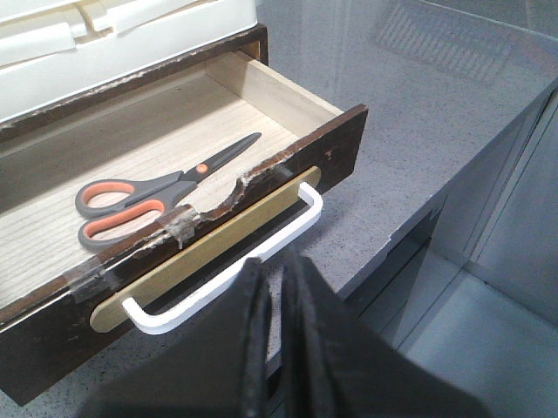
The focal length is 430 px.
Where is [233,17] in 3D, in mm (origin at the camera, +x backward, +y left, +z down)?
(-398, 43, -159)

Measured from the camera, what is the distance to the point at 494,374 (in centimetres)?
117.7

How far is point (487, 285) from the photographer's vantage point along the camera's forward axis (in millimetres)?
1354

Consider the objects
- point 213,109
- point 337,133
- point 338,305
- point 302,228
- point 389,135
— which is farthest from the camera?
point 389,135

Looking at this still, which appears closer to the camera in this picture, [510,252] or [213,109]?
[213,109]

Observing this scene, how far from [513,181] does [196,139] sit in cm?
90.6

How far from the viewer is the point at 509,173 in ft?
3.40

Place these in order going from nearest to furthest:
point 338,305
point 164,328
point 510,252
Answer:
point 338,305 → point 164,328 → point 510,252

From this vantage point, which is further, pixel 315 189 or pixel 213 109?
pixel 213 109

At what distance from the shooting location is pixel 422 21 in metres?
0.90

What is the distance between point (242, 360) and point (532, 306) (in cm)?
141.0

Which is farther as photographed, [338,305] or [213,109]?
[213,109]

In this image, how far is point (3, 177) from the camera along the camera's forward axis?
383 mm

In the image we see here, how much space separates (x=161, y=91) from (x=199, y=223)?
0.828 ft

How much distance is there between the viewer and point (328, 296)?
0.306 ft

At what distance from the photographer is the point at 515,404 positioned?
1121 millimetres

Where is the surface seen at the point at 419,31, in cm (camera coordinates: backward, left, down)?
(-86.1, -28.0, -31.6)

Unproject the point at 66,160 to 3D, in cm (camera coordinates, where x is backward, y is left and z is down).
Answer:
(-40.2, 19.9, -2.7)

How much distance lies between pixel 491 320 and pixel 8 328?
1359mm

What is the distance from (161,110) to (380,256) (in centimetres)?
29.3

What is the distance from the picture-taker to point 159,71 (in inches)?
14.28

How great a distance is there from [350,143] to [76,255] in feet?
0.78

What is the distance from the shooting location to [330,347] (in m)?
0.07
